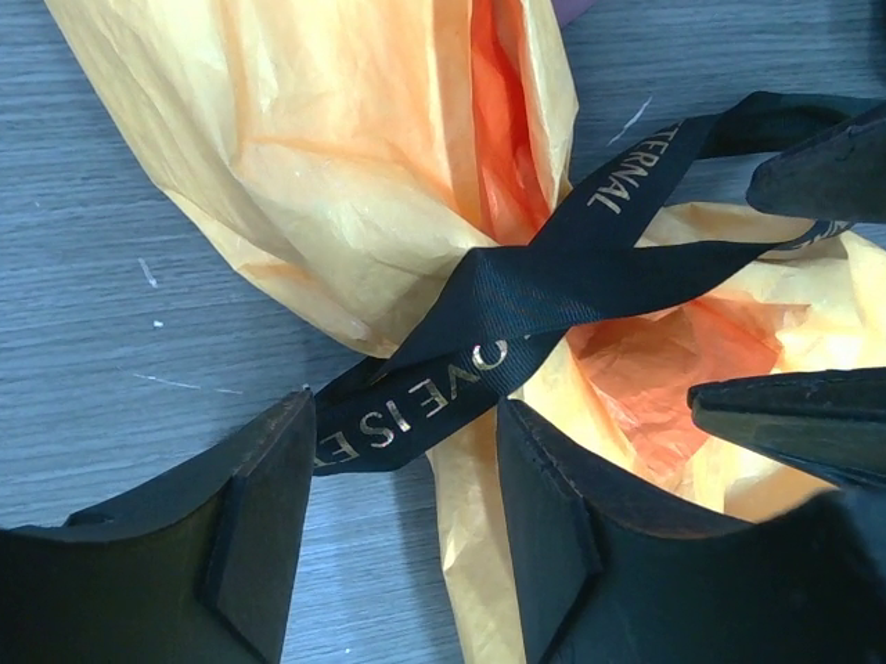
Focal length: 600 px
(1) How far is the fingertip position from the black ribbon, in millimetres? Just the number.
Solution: 49
